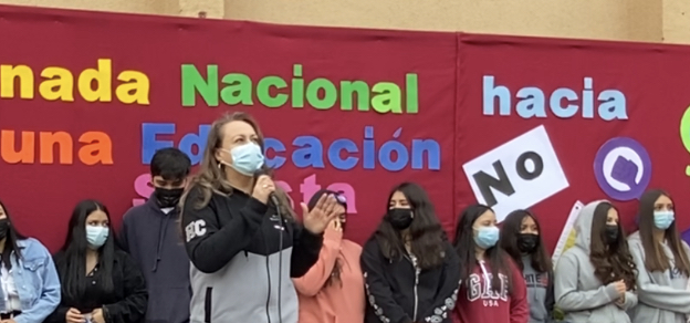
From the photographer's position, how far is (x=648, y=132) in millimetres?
7390

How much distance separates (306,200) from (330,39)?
3.16 feet

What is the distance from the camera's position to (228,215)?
4.37 metres

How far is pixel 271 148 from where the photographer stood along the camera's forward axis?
6435 mm

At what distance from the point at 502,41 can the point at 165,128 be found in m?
2.20

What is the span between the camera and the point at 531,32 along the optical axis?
9.42 m

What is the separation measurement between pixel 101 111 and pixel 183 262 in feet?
3.25

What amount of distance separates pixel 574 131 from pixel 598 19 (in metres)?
2.82

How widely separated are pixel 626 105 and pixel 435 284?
2.02 m

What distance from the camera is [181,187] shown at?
5.86 meters

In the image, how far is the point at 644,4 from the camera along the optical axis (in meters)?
9.64

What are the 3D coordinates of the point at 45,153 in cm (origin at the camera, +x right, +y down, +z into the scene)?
(-162, -5, 597)

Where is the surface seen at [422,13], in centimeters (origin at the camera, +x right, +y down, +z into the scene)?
(59, -115, 910)

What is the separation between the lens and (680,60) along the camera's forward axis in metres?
7.52

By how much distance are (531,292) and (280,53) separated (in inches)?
78.8

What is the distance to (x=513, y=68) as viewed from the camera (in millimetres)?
7090

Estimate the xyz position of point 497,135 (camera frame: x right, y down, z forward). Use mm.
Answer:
(905, -150, 6989)

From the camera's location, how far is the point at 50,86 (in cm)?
600
